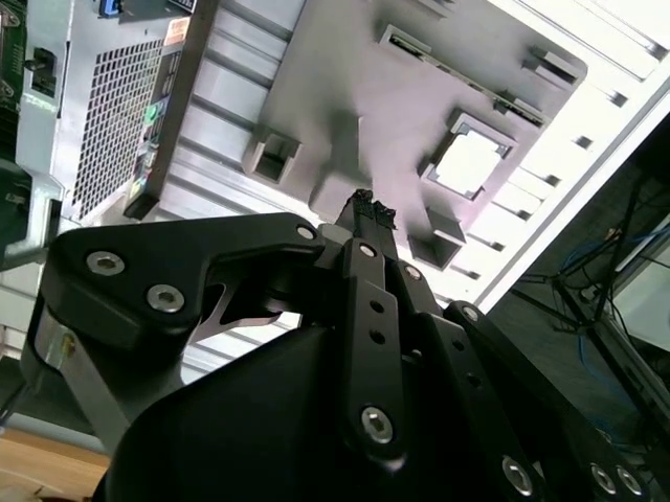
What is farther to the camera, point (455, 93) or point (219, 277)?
point (455, 93)

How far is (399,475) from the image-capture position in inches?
2.53

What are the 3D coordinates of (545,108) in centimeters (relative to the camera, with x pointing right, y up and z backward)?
(17.3, 11.5, -33.5)

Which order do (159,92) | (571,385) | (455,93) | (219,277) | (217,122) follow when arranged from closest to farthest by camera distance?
(219,277) → (159,92) → (455,93) → (217,122) → (571,385)

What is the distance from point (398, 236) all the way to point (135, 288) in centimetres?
35.0

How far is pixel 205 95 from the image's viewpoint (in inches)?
13.67

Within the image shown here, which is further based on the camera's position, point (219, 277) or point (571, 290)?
point (571, 290)

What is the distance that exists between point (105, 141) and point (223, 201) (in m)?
0.154

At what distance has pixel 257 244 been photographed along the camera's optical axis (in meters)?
0.099

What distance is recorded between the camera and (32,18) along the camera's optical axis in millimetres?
168

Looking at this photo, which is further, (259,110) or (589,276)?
(589,276)

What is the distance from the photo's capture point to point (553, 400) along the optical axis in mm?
95

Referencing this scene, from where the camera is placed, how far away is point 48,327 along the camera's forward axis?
0.250 ft

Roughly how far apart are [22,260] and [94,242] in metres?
0.217

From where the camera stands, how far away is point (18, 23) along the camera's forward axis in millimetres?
304

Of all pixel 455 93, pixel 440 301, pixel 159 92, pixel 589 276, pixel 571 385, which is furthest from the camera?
pixel 571 385

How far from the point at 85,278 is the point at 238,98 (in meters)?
0.310

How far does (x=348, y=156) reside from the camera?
0.258 metres

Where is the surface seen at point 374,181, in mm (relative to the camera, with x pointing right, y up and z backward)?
(37, 61, -375)

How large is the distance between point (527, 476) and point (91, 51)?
0.232 metres

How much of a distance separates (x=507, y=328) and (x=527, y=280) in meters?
0.316

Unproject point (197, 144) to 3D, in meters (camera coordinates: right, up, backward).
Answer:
(-0.121, 0.093, -0.371)

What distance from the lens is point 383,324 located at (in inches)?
3.48
